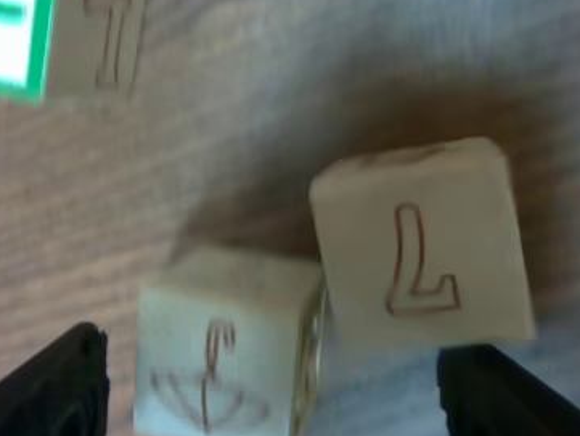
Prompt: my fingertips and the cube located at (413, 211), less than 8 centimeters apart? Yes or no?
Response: Yes

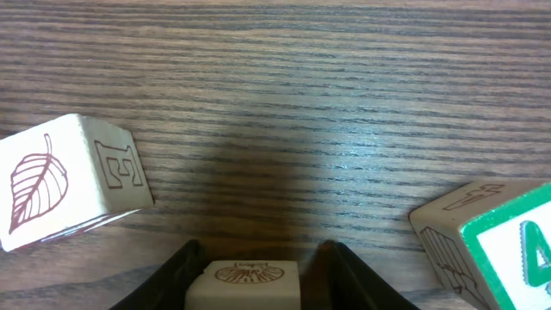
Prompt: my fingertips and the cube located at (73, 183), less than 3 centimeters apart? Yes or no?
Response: No

